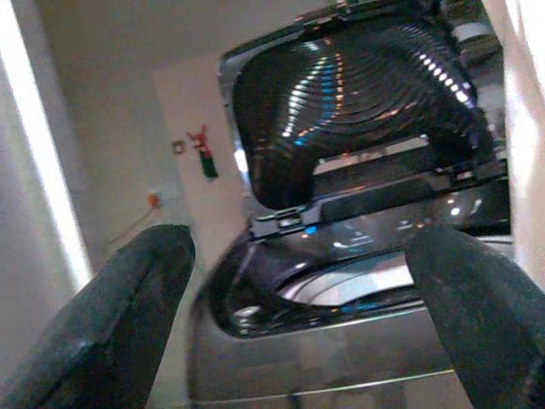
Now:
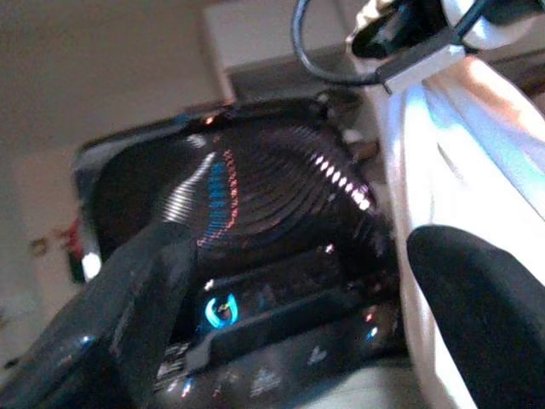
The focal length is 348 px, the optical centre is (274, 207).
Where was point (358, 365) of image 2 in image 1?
hidden
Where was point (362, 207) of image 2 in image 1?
[459, 100]
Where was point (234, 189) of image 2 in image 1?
[342, 86]
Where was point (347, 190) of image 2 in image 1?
[447, 85]
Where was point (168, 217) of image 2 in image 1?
[289, 112]
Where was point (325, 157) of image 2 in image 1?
[429, 53]
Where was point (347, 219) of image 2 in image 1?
[443, 111]
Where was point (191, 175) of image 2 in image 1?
[306, 76]
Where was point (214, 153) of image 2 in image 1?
[326, 56]
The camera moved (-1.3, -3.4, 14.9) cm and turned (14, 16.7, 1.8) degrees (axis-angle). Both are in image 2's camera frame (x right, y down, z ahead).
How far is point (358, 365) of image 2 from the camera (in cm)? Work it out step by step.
In image 1: hidden, so can't triangulate
Estimated depth ≈ 59.3 cm
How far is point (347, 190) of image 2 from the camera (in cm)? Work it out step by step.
In image 1: (447, 85)
Lens distortion: small
Without the rotation = (447, 85) rotated by (-14, -16.7, -1.8) degrees = (326, 178)
Disparity in x = 326 - 347 = -21 px
Pixels from centre = 326 - 274 = 52 px
Depth = (focal length · move right - pixels from centre · move ahead) / disparity = (348 · (-1.3) - 52 · 14.9) / (-21) = (-452.4 - 774.8) / (-21) = -1227.2 / (-21) = 58.4 cm
